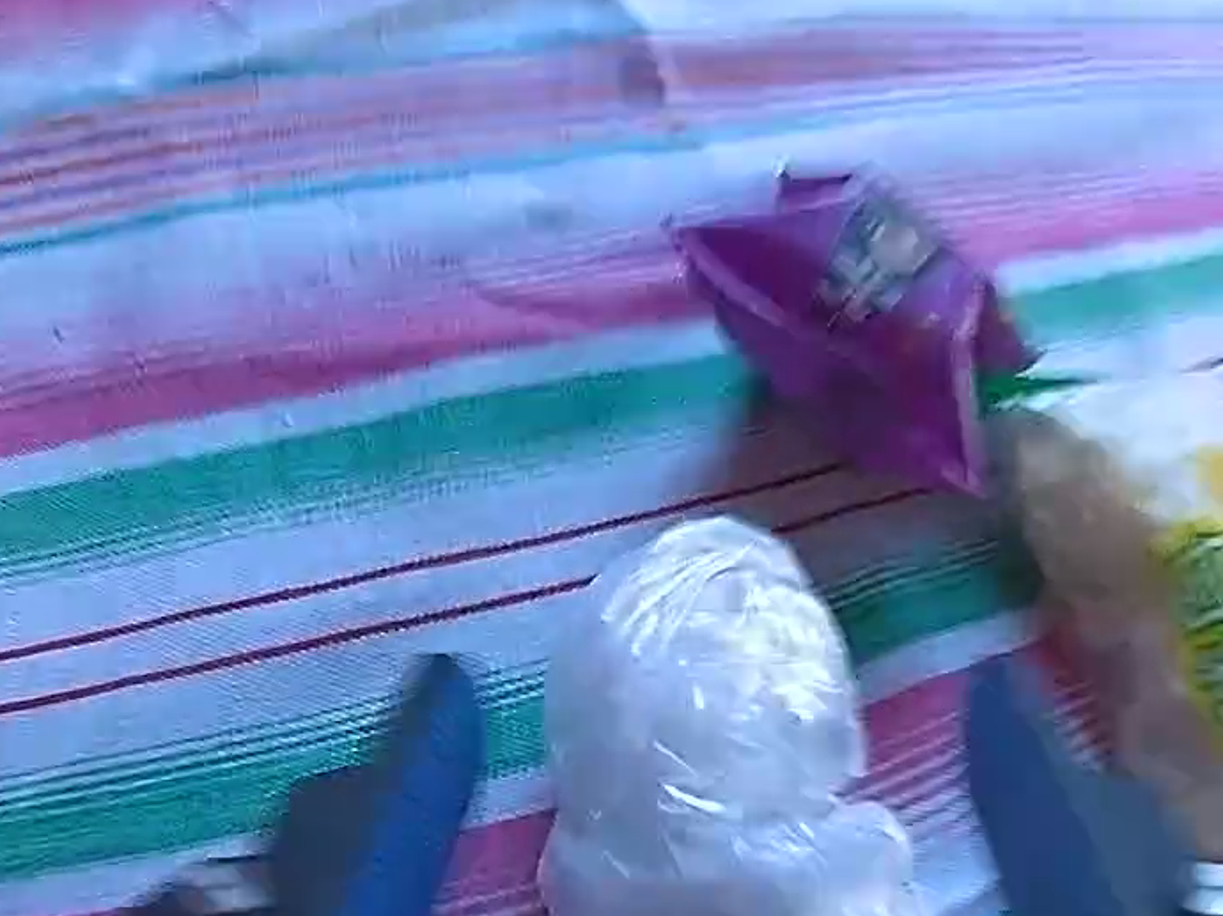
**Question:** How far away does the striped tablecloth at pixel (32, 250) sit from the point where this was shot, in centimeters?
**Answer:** Approx. 15.4 centimeters.

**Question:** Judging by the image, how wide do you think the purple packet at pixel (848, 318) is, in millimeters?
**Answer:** Approx. 45 millimeters.

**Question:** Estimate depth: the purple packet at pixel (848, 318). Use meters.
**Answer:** Approx. 0.147 meters.

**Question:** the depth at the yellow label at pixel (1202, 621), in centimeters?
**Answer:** Approx. 14.7 centimeters.

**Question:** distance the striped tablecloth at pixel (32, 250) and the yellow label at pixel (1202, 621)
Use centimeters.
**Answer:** Approx. 19.4 centimeters.

